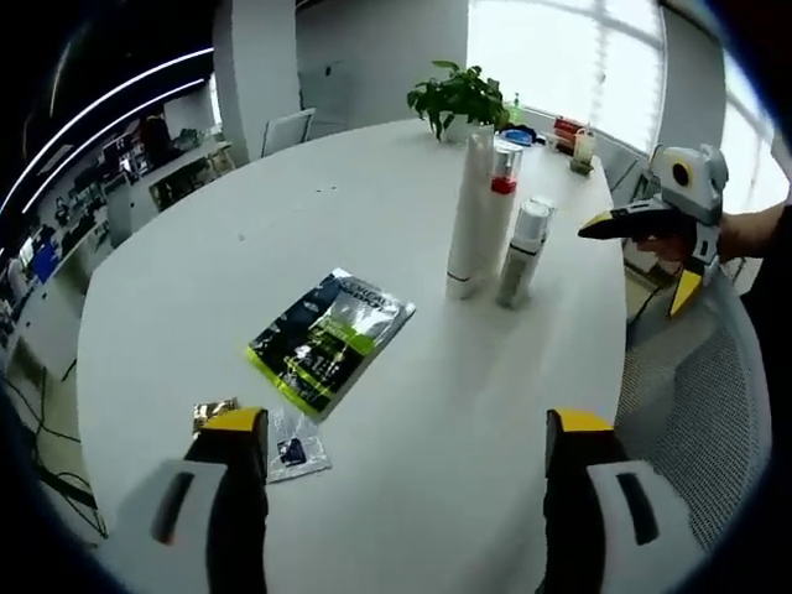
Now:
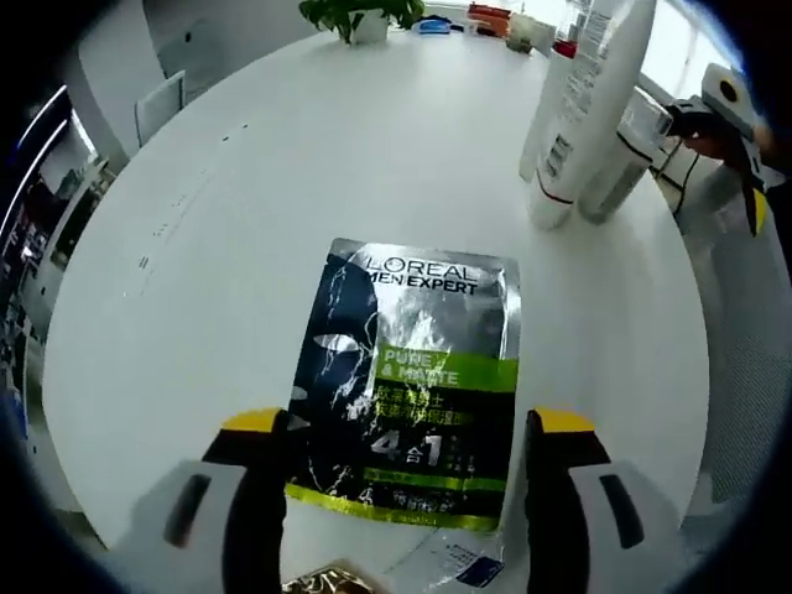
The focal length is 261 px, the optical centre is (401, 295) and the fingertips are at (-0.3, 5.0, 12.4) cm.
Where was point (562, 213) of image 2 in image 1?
[466, 289]
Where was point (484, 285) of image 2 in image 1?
[388, 309]
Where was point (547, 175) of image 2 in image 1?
[450, 258]
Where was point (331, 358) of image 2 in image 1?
[305, 311]
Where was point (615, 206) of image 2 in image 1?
[513, 293]
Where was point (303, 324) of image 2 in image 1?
[303, 295]
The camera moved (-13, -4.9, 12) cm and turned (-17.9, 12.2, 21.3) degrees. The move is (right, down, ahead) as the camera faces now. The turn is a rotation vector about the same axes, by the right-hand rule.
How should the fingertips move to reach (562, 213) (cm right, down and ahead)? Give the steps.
Match in image 1: (466, 289)
Lens distortion: too large to triangulate
Depth by eye ≈ 15.0 cm
Right of the camera ≈ 11.2 cm
Down from the camera ≈ -5.7 cm
Offset = (right, down, depth) - fingertips = (11.2, -5.7, 15.0) - (-0.3, 5.0, 12.4) = (11.5, -10.7, 2.6) cm
Between the fingers? no
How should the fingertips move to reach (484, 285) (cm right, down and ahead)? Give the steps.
Match in image 1: (388, 309)
Lens distortion: small
Without the rotation = (388, 309) rotated by (17.9, -12.2, -21.3) degrees = (321, 242)
Shift in x = 321 - 484 = -163 px
Pixels from centre = 321 - 401 = -80 px
Depth = (focal length · move right - pixels from centre · move ahead) / shift = (261 · (-13) - (-80) · 12) / (-163) = (-3393 - (-960)) / (-163) = -2433 / (-163) = 14.9 cm
Right of the camera ≈ 4.9 cm
Down from the camera ≈ -0.6 cm
Offset = (right, down, depth) - fingertips = (4.9, -0.6, 14.9) - (-0.3, 5.0, 12.4) = (5.2, -5.6, 2.5) cm
Between the fingers? no
